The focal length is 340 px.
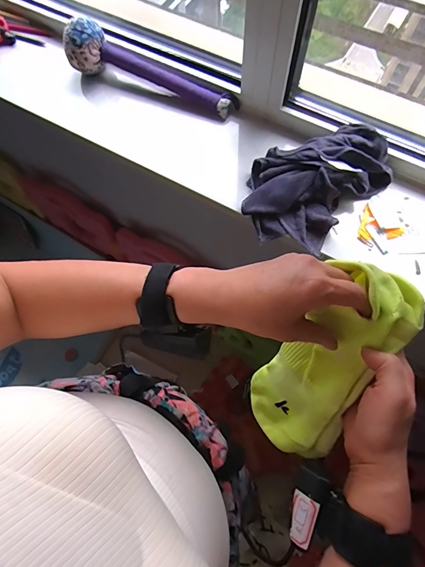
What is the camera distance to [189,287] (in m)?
0.300

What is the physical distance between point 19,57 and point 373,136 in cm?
70.8

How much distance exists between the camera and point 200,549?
26.7 cm

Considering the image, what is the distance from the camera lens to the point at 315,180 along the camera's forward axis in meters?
0.492

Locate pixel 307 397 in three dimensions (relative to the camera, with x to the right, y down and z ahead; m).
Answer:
(0.100, 0.120, 0.357)

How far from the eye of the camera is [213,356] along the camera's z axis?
54.19 inches

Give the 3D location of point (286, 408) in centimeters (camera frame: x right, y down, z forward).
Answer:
(8.2, 13.8, 37.5)

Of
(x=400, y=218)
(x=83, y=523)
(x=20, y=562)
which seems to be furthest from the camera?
(x=400, y=218)

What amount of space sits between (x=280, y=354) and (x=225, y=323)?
4.57 inches

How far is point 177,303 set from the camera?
301 mm

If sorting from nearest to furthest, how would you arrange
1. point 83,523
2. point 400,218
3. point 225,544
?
point 83,523 < point 225,544 < point 400,218

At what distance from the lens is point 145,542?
19.8 centimetres

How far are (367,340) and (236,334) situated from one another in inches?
39.24

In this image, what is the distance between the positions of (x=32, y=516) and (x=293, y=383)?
269 millimetres

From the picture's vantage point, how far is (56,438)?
0.648ft

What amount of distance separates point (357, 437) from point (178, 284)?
21.0 cm

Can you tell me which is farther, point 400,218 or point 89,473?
point 400,218

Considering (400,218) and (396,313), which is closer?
(396,313)

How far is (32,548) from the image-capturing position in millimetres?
154

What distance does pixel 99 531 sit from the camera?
18.4cm

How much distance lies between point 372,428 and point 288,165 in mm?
371

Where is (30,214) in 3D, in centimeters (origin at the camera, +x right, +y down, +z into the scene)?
(-73.1, -27.5, 136.4)
